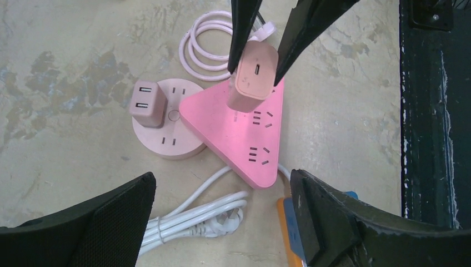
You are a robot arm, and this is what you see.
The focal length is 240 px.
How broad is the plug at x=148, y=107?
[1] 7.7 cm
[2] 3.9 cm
[2]
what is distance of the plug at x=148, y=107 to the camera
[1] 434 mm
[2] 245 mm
[2]
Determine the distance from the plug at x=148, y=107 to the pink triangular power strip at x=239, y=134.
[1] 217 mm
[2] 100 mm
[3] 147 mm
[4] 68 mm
[2]
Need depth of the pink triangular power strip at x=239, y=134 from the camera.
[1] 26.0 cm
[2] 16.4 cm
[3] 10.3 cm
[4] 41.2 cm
[1]
